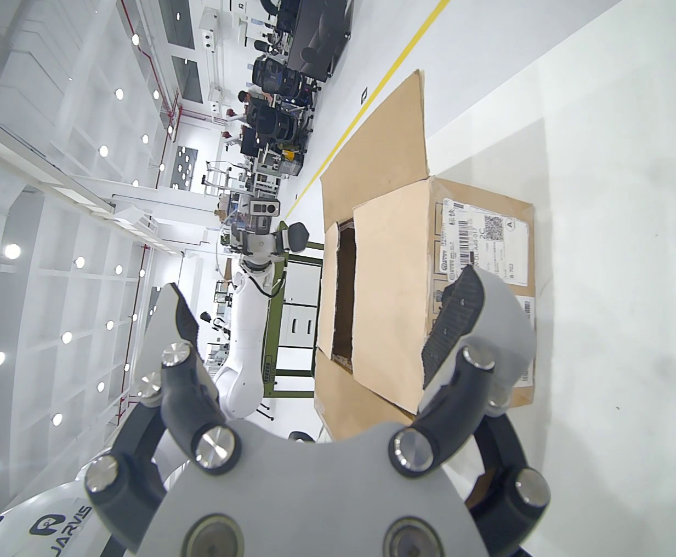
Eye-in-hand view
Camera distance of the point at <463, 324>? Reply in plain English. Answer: Depth: 0.09 m.
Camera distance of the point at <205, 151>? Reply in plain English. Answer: Depth: 6.08 m.
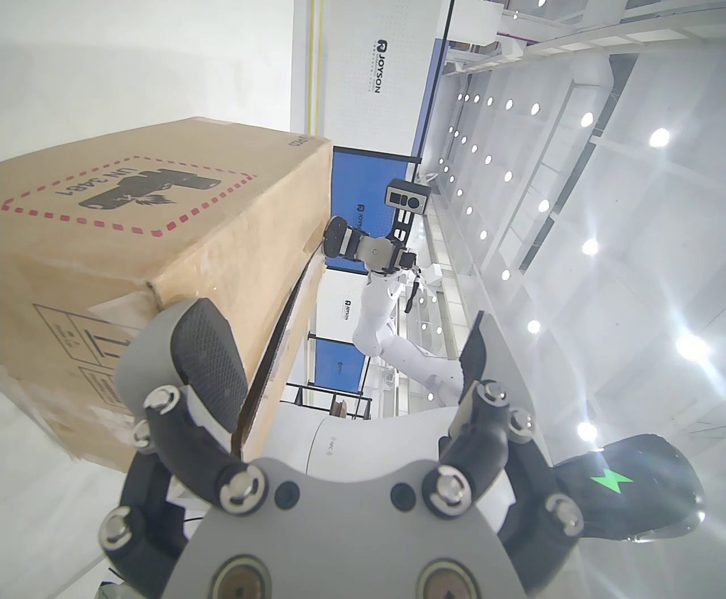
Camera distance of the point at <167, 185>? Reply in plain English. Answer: Depth: 0.13 m.
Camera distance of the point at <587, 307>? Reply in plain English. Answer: Depth: 3.78 m.
